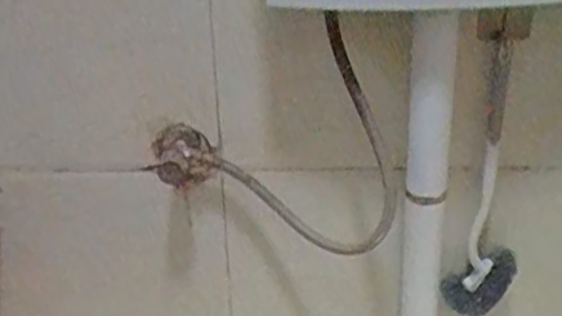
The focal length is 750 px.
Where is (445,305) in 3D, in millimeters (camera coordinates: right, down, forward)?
(230, 205, 1044)

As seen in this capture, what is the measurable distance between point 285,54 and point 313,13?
0.305ft

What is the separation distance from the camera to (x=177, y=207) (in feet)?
3.33

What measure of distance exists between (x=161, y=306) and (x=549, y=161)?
593mm

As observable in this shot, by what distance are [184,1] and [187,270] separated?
0.42 metres

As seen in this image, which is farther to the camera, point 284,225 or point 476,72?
point 284,225

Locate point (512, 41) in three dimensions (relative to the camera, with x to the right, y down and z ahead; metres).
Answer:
(0.262, -0.131, 0.852)

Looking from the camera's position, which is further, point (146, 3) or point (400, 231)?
point (400, 231)

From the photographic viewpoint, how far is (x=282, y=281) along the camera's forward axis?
1.07 metres

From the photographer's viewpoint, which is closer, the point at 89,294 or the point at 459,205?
the point at 459,205

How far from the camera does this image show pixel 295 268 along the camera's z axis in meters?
1.05

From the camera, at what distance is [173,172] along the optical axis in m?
0.96

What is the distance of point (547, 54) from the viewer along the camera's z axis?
0.87 m

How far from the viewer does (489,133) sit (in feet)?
3.03

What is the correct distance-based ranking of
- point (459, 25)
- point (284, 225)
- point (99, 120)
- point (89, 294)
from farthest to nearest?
point (89, 294)
point (284, 225)
point (99, 120)
point (459, 25)

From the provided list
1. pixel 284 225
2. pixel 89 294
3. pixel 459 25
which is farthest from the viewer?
pixel 89 294

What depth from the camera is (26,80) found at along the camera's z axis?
82.2cm

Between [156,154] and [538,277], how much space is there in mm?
552

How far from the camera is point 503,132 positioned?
0.91 m

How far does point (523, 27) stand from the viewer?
0.85 meters

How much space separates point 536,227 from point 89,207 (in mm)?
608

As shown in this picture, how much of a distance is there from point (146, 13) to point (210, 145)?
18.7cm

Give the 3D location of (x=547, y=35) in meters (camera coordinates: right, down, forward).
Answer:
(0.302, -0.139, 0.856)
